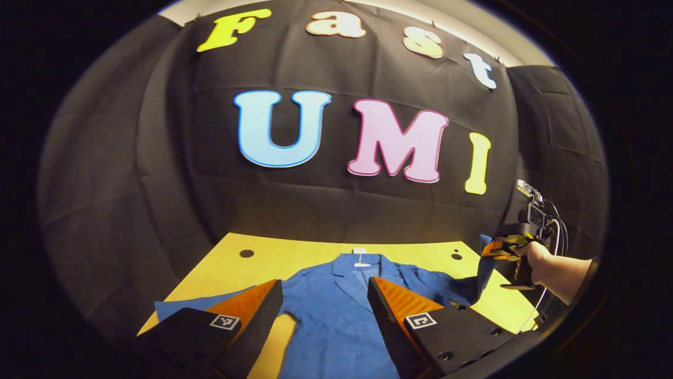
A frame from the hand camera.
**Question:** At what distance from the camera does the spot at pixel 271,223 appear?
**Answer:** 0.706m

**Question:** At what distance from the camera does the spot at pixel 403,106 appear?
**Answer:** 0.624m

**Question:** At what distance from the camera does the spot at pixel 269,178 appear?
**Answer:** 0.649m

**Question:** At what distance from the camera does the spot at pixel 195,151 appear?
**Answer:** 0.575m

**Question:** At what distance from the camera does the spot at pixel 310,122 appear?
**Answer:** 0.609m

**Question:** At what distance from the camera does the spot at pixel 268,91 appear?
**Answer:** 0.558m

